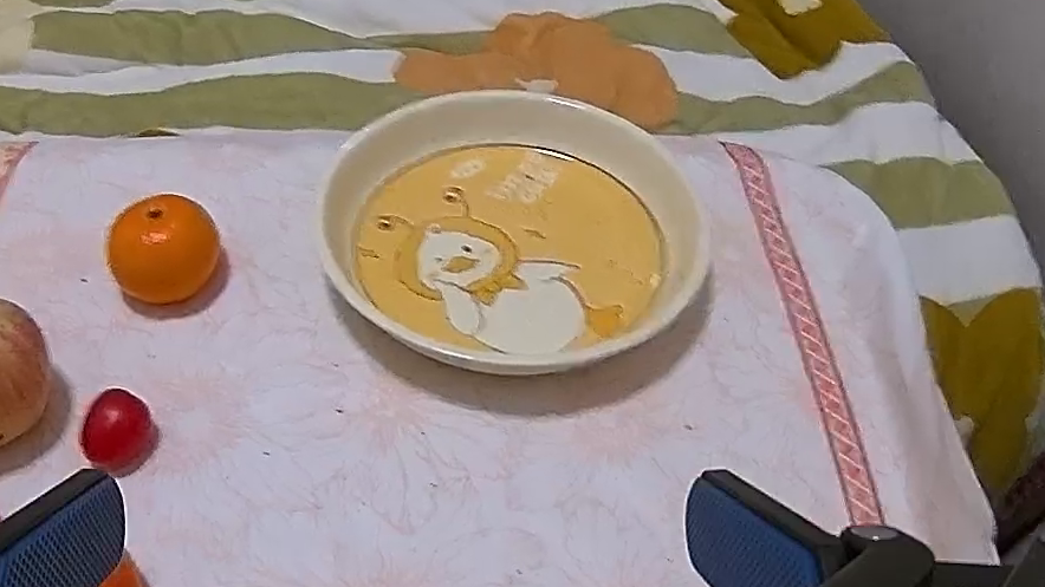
Q1. Quick one: the orange at column 164, row 243 narrower than 4.3in? Yes or no?
A1. Yes.

Q2. Horizontally, relative to the bowl at column 506, row 233, is the orange at column 164, row 243 left or right in the picture?
A2. left

